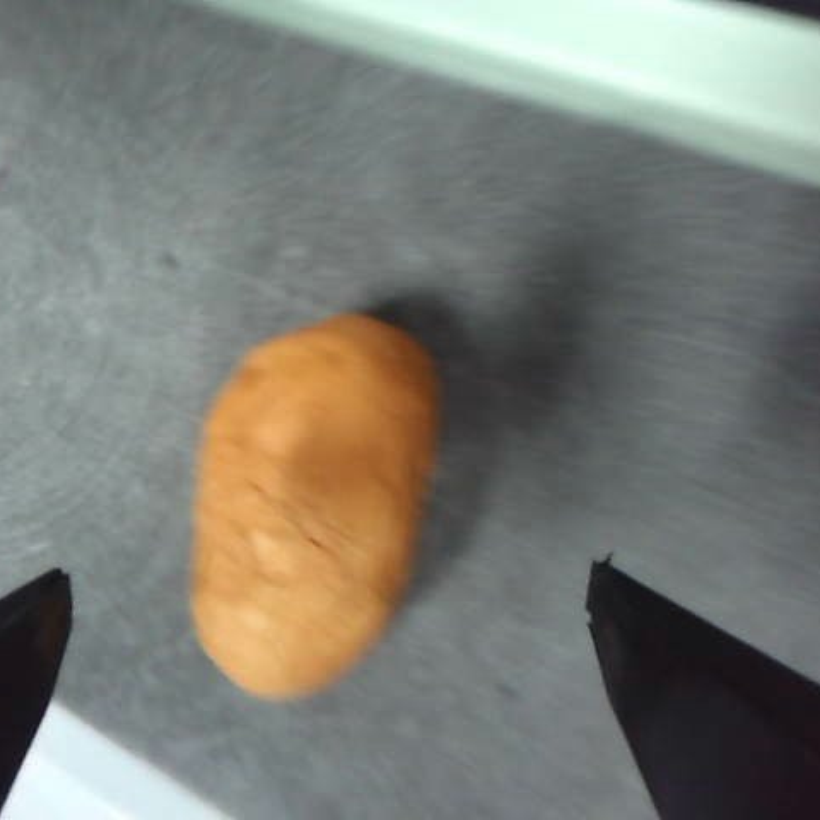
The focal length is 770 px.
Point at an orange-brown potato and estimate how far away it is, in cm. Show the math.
Pixel: (310, 499)
Edges: (271, 697), (342, 314)
Apparent span = sqrt((342 - 271)^2 + (697 - 314)^2) = 390 px
Actual span: about 8.8 cm
Depth = focal length * actual span / apparent span = 770 * 8.8 / 390 = 17.4 cm
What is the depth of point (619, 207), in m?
0.18
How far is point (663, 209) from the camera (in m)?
0.18
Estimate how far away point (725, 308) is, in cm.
17.6
